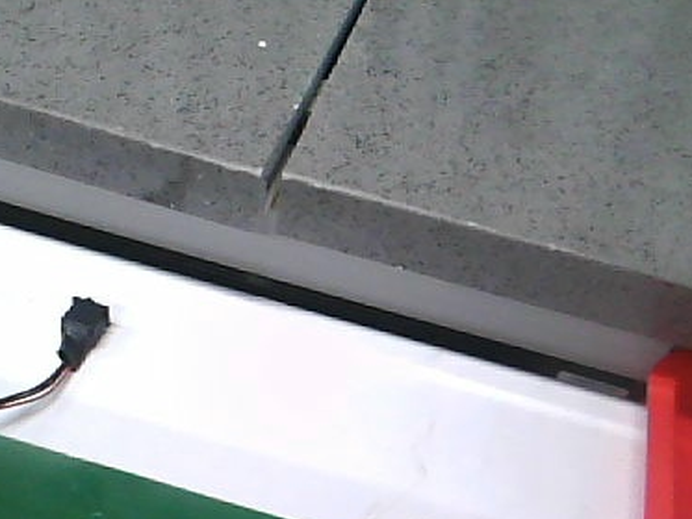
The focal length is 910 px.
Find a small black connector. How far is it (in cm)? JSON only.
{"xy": [88, 319], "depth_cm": 48.9}
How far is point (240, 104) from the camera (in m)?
0.484
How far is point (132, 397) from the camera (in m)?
0.470
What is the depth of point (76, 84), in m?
0.482
